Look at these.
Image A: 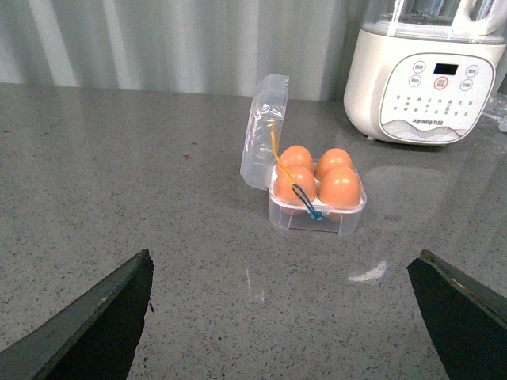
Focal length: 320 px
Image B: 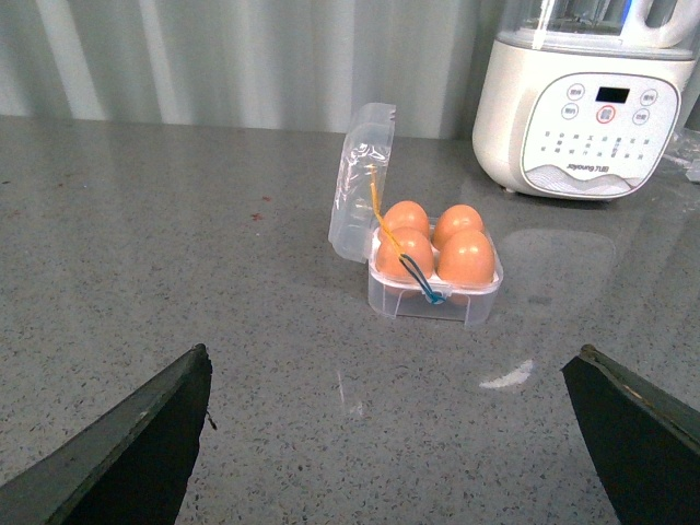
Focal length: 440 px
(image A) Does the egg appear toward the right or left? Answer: right
